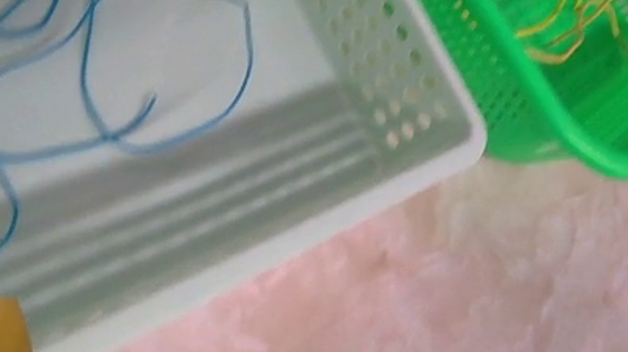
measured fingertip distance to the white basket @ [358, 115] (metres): 0.27
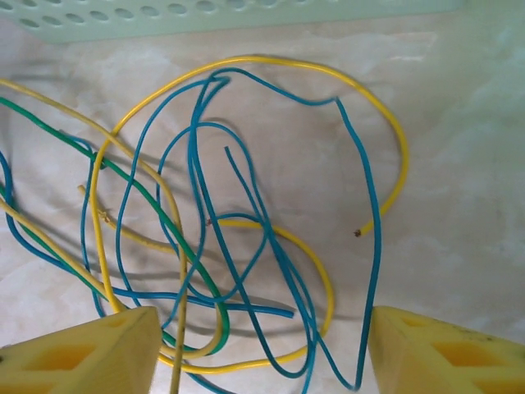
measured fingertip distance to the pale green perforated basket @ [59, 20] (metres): 0.19
